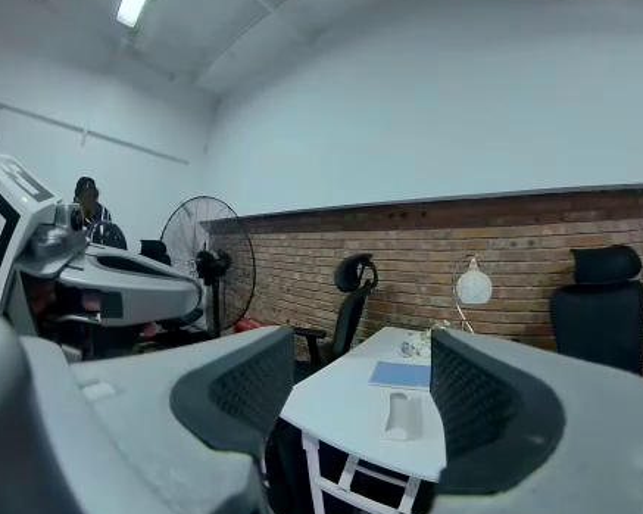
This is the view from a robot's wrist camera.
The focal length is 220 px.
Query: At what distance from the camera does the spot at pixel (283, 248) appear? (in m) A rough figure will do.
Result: 1.8 m
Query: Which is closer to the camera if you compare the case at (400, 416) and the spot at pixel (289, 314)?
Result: The case at (400, 416)
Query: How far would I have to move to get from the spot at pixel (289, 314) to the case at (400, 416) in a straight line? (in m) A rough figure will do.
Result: 1.3 m
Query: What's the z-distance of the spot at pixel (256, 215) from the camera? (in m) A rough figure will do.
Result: 1.8 m
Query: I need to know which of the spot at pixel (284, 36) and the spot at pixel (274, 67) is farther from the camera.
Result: The spot at pixel (274, 67)
